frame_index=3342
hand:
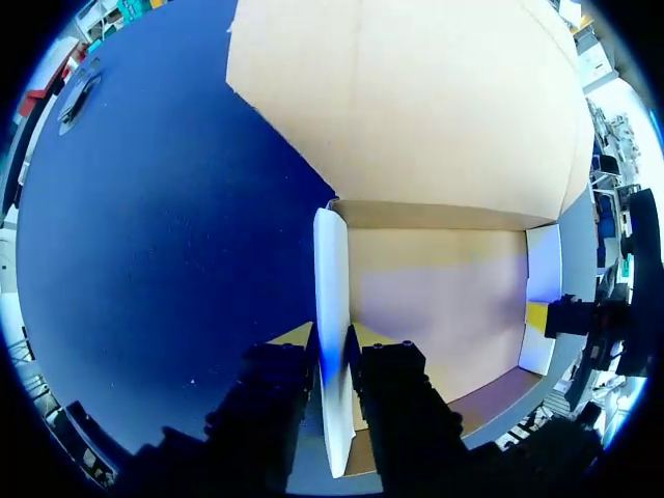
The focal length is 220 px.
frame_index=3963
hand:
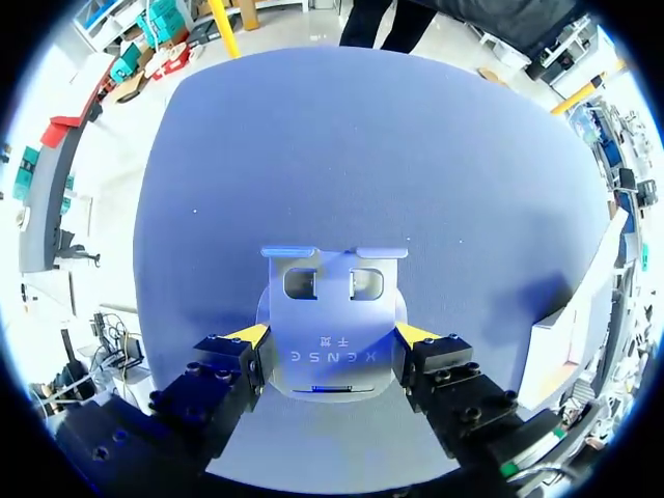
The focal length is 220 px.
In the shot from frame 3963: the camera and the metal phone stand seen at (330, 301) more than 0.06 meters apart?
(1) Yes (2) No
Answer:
1
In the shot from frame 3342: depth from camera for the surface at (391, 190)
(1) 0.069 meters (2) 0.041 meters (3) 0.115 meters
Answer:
3
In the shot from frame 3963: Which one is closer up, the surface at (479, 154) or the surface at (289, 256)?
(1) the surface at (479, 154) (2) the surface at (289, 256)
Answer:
2
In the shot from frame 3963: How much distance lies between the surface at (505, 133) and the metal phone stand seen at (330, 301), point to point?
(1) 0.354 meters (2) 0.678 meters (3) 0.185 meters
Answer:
1
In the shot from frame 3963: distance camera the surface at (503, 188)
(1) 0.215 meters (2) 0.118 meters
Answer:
1
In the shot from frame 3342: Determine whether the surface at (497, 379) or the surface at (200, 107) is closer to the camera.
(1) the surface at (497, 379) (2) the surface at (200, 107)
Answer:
2
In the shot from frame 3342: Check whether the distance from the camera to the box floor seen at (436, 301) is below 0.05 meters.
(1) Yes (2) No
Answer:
2
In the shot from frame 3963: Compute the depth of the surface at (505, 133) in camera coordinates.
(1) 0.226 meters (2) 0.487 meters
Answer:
1
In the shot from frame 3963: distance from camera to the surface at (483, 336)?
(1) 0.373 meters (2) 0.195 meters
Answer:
2
